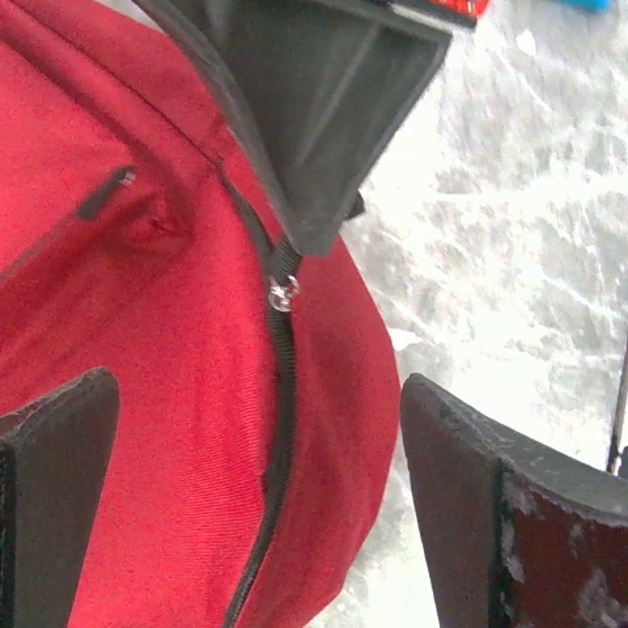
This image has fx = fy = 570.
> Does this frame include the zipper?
yes
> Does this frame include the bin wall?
no
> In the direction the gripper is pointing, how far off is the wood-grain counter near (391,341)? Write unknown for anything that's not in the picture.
unknown
